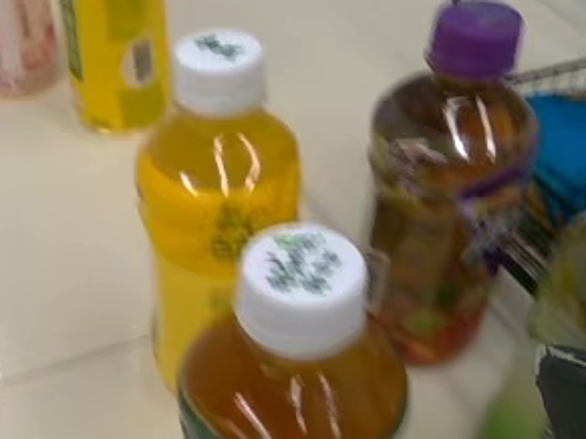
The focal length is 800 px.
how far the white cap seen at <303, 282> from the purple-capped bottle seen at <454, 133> Approx. 131 mm.
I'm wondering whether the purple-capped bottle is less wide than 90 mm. Yes.
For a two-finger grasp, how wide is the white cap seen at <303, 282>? Approx. 29 mm.
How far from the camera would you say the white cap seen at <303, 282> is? Approx. 185 mm.
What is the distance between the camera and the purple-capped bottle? Approx. 283 mm.
